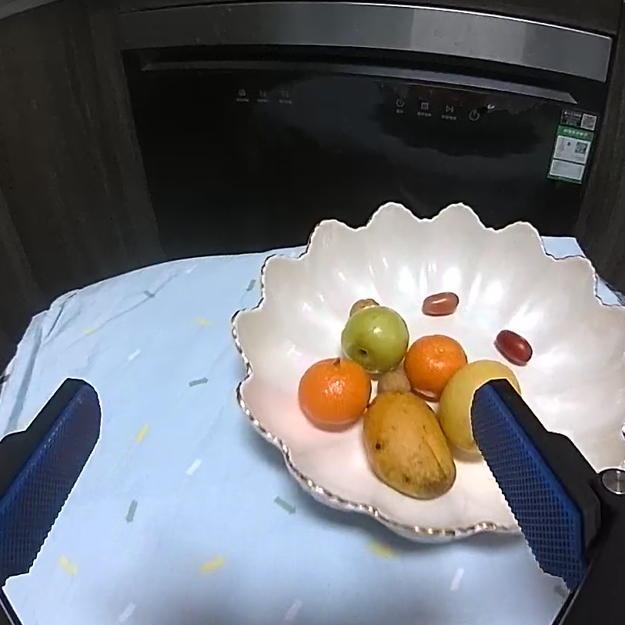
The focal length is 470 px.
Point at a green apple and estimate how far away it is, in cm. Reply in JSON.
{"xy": [374, 337], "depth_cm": 31.4}
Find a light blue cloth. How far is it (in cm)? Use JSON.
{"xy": [190, 590], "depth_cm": 21.9}
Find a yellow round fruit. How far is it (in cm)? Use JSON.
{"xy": [459, 392], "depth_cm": 25.8}
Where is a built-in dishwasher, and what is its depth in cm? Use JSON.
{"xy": [280, 118], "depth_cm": 55.3}
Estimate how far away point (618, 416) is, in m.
0.233
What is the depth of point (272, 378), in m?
0.303
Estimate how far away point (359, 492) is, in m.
0.247
